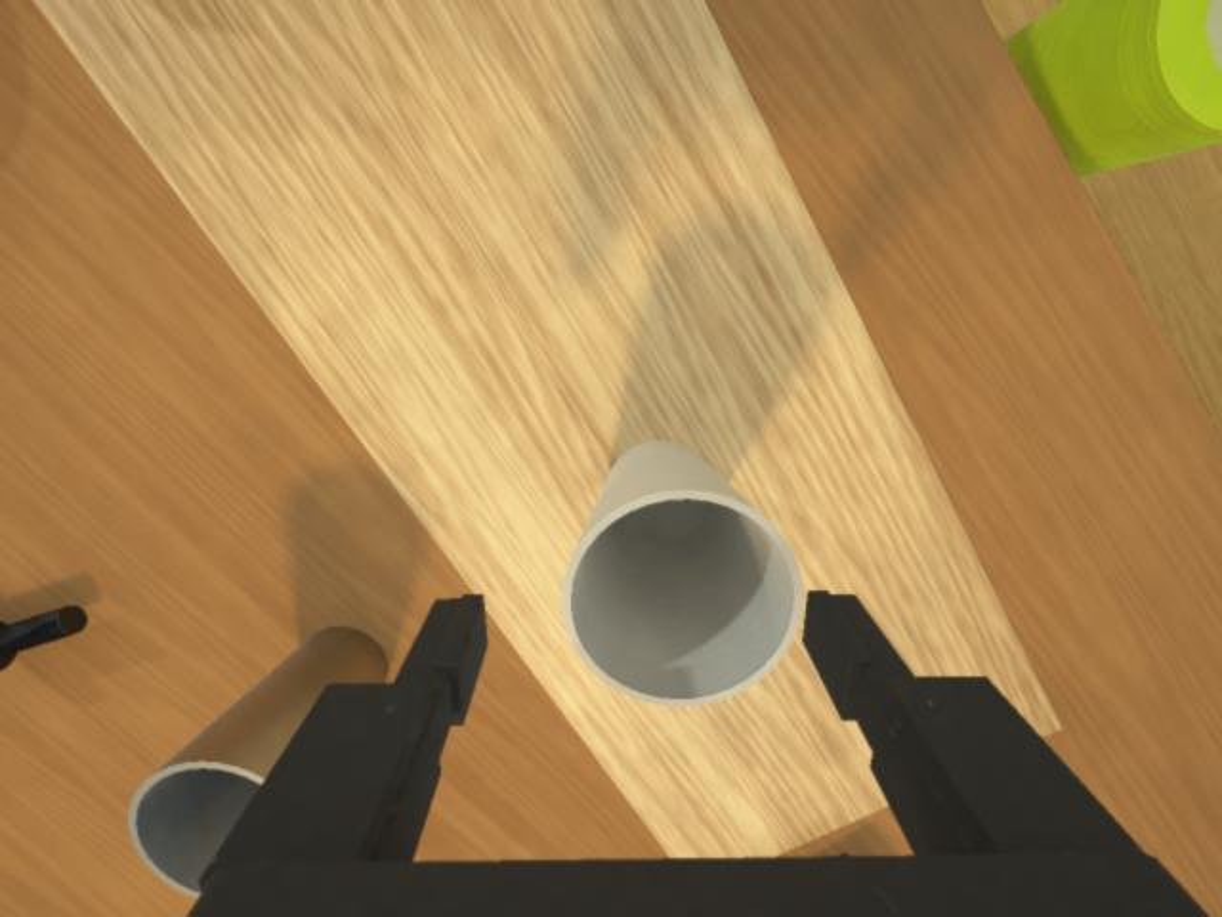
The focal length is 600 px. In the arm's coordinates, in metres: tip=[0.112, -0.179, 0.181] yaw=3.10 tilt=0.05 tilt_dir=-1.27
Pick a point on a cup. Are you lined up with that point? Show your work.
Cup: at (678, 583)
Going straight down, the gripper lands at: (634, 486)
Offset right in the picture ≈ 0.019 m
Offset up in the picture ≈ -0.033 m
Picture right, in the arm's axes = (cos(yaw), sin(yaw)) = (cos(3.10), sin(3.10)) = (-0.999, 0.042)
Picture up, in the arm's axes = (-sin(yaw), cos(yaw)) = (-0.042, -0.999)
Move = offset right × picture right + offset up × picture up = 0.019 × (-0.999, 0.042) + (-0.033) × (-0.042, -0.999) = (-0.018, 0.034) m
New position = tip + move = (0.112, -0.179) + (-0.018, 0.034) = (0.094, -0.145) m
Length of the move = √((-0.018)² + 0.034²) = 0.038 m
Lined up (within 0.02 m)? 0.038 ≥ 0.02, so no
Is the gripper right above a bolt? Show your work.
Bolt: at (39, 631)
Going straight down, the gripper lands at: (634, 486)
Offset right in the picture ≈ -0.307 m
Offset up in the picture ≈ -0.072 m
Picture right, in the arm's axes = (cos(yaw), sin(yaw)) = (cos(3.10), sin(3.10)) = (-0.999, 0.042)
Picture up, in the arm's axes = (-sin(yaw), cos(yaw)) = (-0.042, -0.999)
Move = offset right × picture right + offset up × picture up = -0.307 × (-0.999, 0.042) + (-0.072) × (-0.042, -0.999) = (0.310, 0.059) m
New position = tip + move = (0.112, -0.179) + (0.310, 0.059) = (0.422, -0.120) m
Length of the move = √(0.310² + 0.059²) = 0.316 m
Lined up (within 0.02 m)? 0.316 ≥ 0.02, so no
